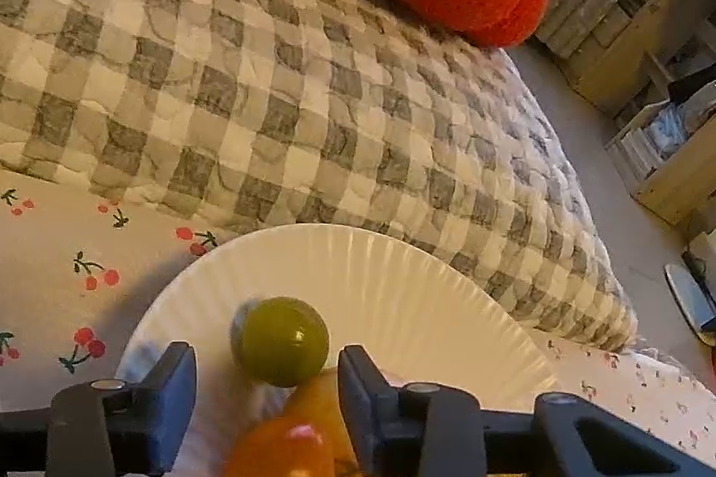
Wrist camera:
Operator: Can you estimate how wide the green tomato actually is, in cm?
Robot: 3.1
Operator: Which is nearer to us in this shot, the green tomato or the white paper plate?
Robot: green tomato
